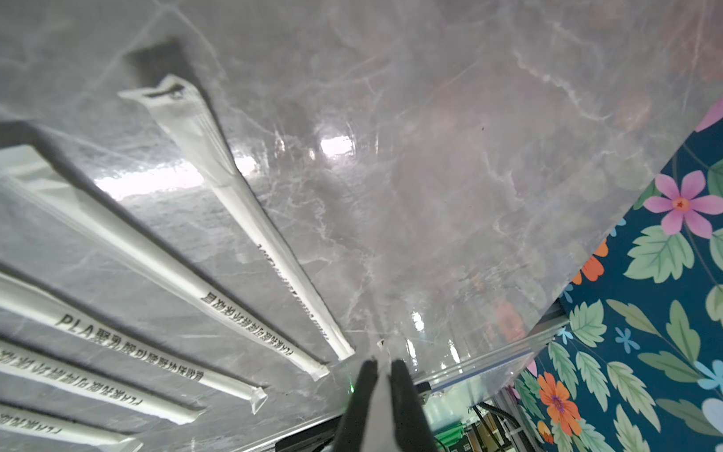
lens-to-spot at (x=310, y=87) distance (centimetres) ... 9.6
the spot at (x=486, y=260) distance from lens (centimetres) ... 21.9
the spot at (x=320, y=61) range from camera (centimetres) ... 9.1
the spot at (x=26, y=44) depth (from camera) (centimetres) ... 7.2
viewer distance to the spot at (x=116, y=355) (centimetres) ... 16.5
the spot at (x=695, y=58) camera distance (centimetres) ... 13.8
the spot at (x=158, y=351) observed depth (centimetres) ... 17.1
